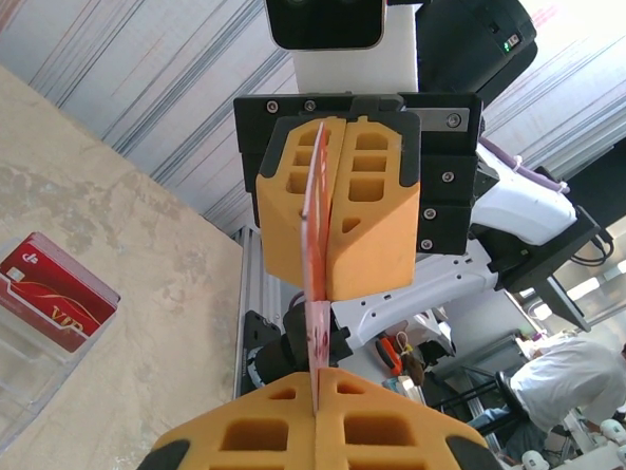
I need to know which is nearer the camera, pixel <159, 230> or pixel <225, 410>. pixel <225, 410>
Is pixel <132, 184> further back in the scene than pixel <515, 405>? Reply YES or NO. NO
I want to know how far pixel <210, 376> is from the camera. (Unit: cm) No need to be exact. 49
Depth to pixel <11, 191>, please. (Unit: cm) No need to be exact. 43
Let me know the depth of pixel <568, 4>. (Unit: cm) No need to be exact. 62
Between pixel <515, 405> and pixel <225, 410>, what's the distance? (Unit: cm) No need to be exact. 297
